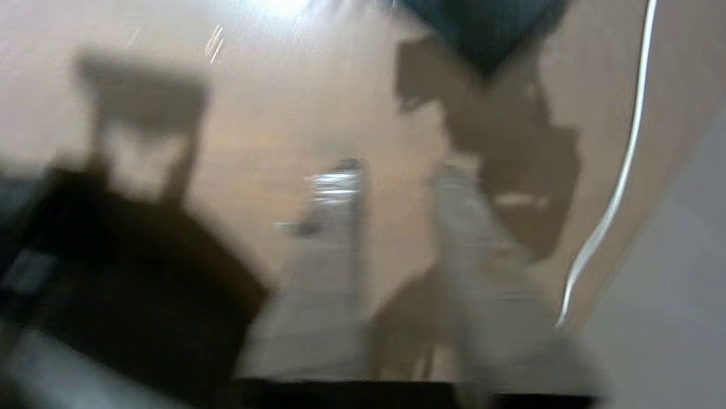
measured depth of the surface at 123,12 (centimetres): 43.8
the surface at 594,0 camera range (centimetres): 43.0
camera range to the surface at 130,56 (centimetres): 46.0
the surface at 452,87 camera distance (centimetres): 47.6
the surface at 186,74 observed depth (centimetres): 46.9
